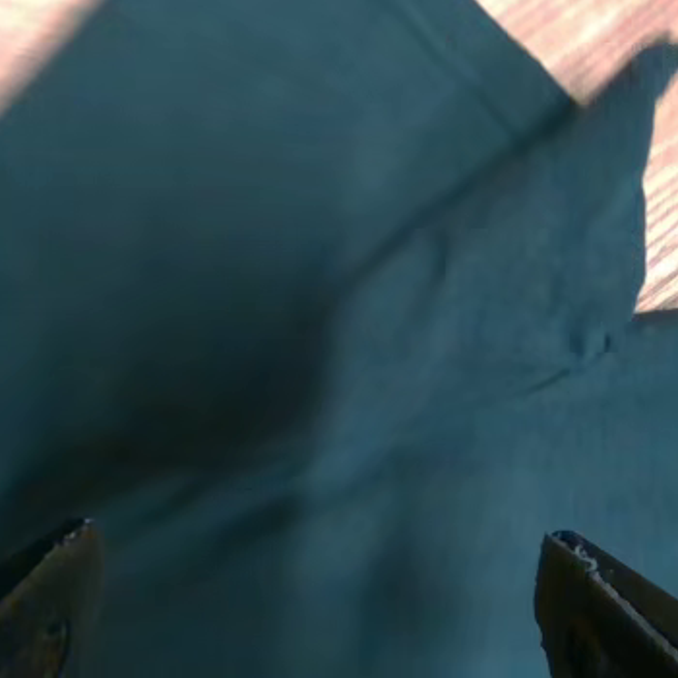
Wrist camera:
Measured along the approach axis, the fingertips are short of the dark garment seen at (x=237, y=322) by 7.3 centimetres.
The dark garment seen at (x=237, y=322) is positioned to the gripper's left.
